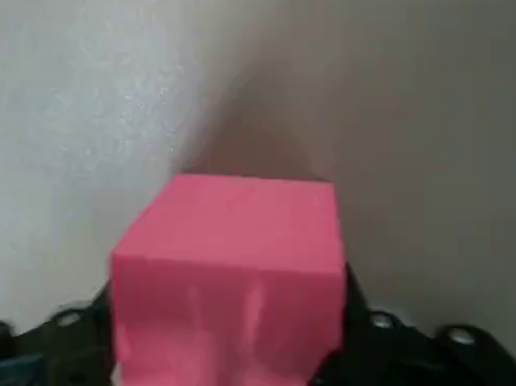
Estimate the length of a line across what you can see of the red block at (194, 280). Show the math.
True span ≈ 5.8 cm
Endpoints: (111, 280), (343, 280)
Apparent span = 343 - 111 = 232 px
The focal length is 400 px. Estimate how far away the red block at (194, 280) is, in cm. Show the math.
Distance from the camera = focal length × true span / apparent span = 400 × 5.8 / 232 = 10.0 cm
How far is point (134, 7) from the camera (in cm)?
14.3
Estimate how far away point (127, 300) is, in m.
0.103
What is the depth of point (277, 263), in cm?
10.2
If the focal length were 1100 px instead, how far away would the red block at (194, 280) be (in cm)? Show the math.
Distance from the camera = focal length × true span / apparent span = 1100 × 5.8 / 232 = 27.5 cm
